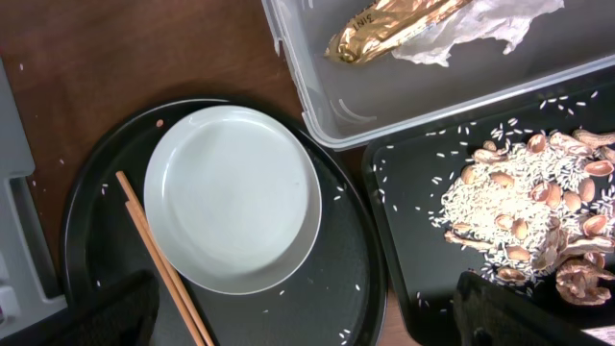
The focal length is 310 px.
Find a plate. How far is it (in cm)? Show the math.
Location: (232, 192)
Edges: (203, 110), (263, 290)
Apparent span = sqrt((263 - 203)**2 + (290 - 110)**2) = 190 px
Actual span ~ 19.1 cm
Distance = focal length * actual span / apparent span = 310 * 19.1 / 190 = 31.2 cm
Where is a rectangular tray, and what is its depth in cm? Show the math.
Location: (370, 100)
Edges: (291, 74), (581, 74)
Apparent span = 581 - 291 = 290 px
Actual span ~ 24.4 cm
Distance = focal length * actual span / apparent span = 310 * 24.4 / 290 = 26.1 cm
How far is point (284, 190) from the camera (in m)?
0.310
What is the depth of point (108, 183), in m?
0.353
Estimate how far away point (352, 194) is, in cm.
29.4
